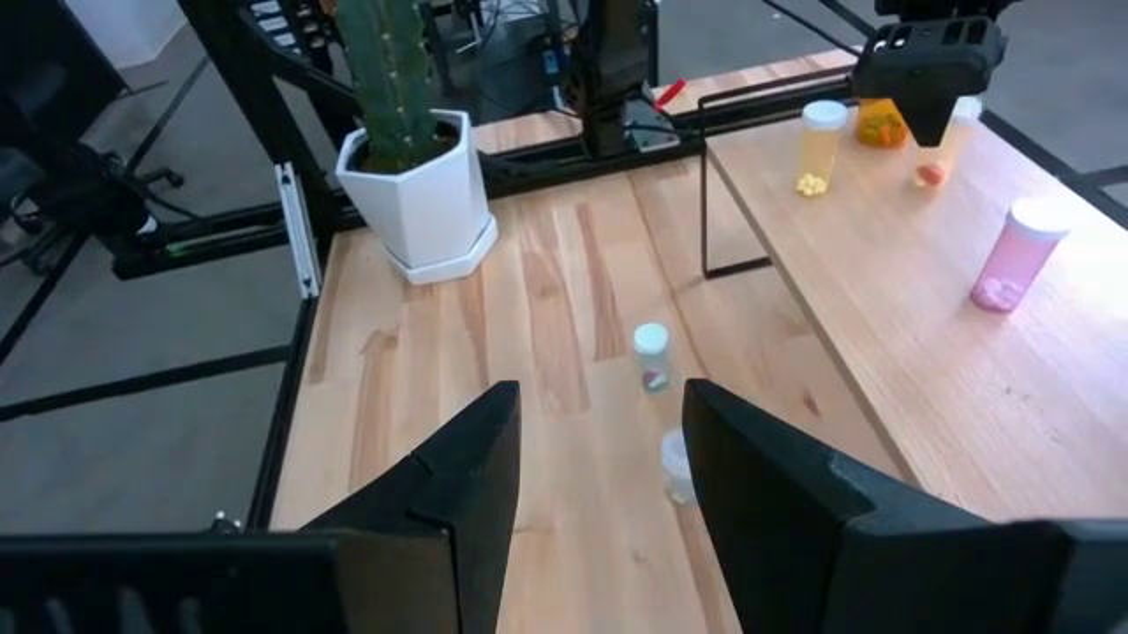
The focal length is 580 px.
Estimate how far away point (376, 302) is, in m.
0.62
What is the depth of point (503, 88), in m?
2.38
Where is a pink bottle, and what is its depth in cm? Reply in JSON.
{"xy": [1035, 228], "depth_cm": 26.9}
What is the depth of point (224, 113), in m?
3.21
